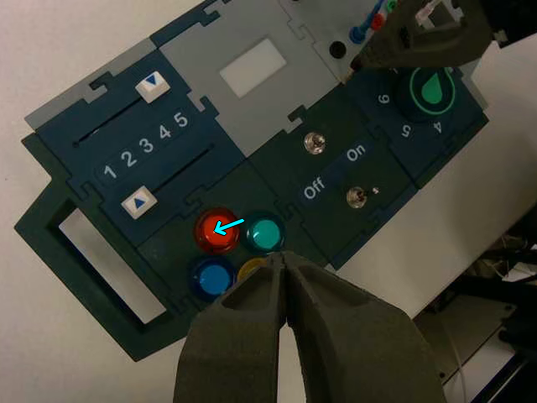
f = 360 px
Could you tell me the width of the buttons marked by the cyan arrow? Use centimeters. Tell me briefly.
Looks like 3.1 centimeters.
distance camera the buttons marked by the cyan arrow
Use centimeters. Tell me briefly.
24.5 centimeters or so.
